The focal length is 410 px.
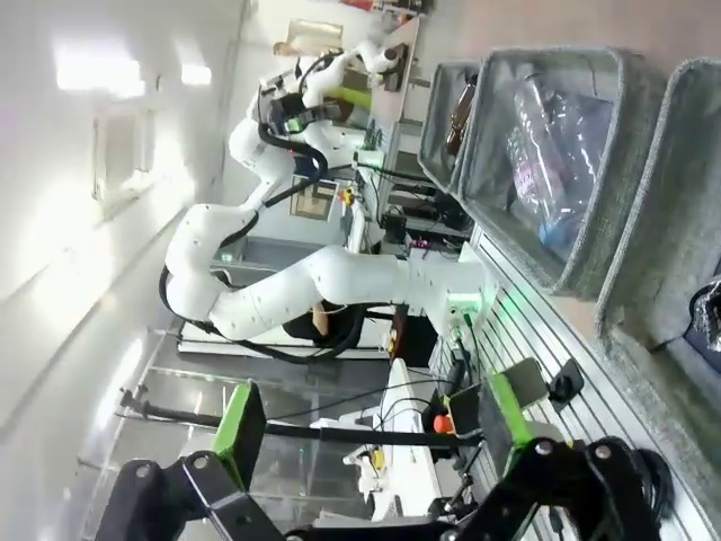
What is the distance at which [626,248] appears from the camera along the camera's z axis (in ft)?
0.791

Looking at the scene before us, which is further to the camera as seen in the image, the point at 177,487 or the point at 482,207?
the point at 482,207

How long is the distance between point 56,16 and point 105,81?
0.675 meters

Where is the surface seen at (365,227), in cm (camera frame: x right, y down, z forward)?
(2.7, -29.5, 233.9)

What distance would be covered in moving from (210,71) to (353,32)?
1.818 meters

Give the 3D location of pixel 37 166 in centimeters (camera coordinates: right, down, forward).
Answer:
(-163.8, -56.8, 154.6)

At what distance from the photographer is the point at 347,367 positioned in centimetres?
359.7

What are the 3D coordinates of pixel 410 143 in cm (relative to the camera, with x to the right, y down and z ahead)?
(27.7, -75.0, 218.1)

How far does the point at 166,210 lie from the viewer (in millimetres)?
3418

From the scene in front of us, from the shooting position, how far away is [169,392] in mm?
3096

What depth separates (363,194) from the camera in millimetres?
2400

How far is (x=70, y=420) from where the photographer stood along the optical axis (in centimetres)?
206.2

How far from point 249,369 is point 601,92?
3.466m

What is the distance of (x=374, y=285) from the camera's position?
88.0cm

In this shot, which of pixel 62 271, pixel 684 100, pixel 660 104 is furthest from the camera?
pixel 62 271

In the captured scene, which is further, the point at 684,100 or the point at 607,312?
the point at 607,312

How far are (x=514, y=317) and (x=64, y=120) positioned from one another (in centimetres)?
232.0

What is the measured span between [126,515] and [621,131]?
344 millimetres

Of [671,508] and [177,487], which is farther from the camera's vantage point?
[671,508]

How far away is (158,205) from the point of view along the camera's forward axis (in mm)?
3229

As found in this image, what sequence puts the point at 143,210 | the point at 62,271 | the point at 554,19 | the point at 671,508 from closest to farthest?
the point at 671,508 → the point at 554,19 → the point at 62,271 → the point at 143,210

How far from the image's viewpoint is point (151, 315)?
3353mm

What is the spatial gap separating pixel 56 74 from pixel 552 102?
225.6 cm
